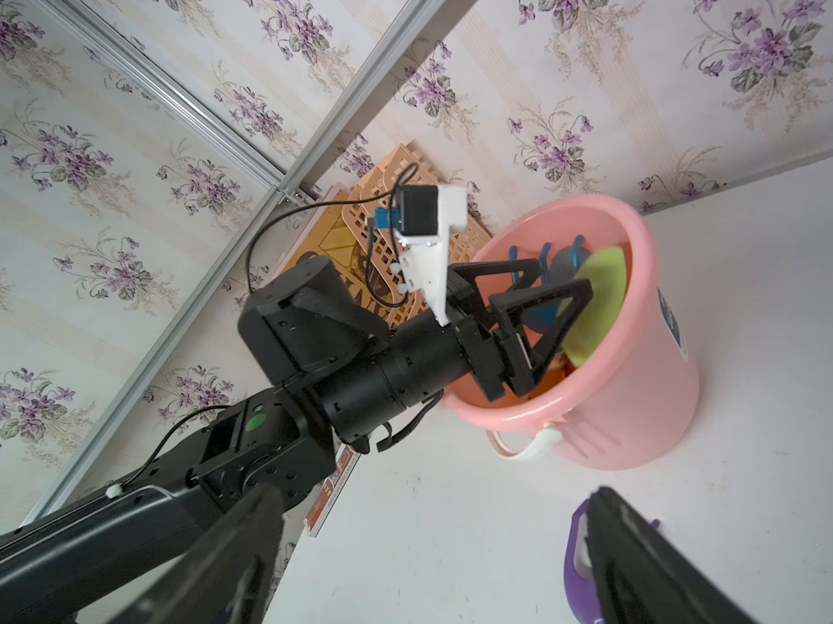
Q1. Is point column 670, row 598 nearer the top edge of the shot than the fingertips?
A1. No.

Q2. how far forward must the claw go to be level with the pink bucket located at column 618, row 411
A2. Approximately 6.0 inches.

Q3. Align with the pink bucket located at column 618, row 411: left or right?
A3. Right!

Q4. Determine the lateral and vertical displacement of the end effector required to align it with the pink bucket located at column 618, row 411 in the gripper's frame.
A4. Right: 5.7 inches / down: 4.3 inches.

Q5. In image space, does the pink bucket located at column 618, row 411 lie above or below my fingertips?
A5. Above.

